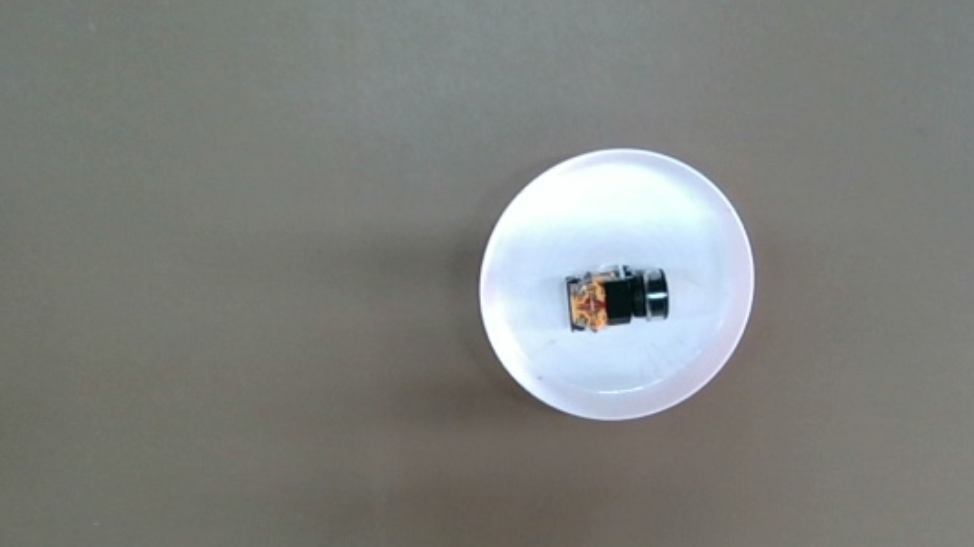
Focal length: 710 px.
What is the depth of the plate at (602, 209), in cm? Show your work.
Real size: about 18.5 cm
Edges: (482, 318), (750, 251)
Apparent size = sqrt((750 - 482)^2 + (318 - 251)^2) = 276 px
Distance from the camera = focal length * real size / apparent size = 710 * 18.5 / 276 = 47.6 cm
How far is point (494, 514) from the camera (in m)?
0.547
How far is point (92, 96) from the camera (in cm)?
44.3
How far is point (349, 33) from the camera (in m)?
0.438
